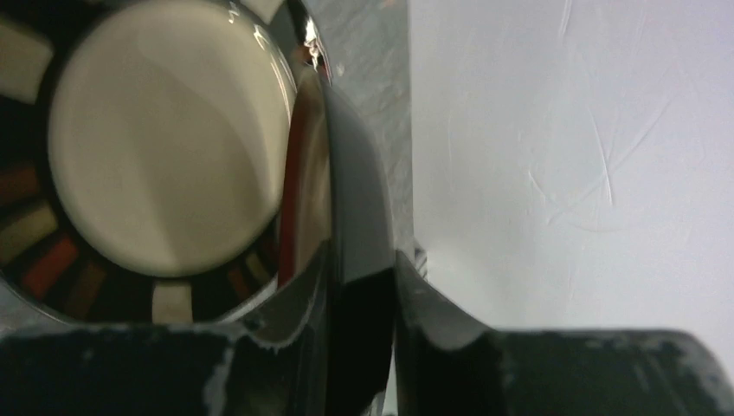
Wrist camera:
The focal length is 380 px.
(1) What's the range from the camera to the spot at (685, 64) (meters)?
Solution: 0.367 meters
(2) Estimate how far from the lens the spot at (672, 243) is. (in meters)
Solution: 0.446 meters
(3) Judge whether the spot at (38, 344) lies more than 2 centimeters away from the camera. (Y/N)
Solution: Y
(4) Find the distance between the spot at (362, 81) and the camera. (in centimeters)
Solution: 37.7 centimeters
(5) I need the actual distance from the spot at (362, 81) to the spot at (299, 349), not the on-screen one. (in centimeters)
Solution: 34.8 centimeters
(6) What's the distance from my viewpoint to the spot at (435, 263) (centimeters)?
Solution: 65.1 centimeters
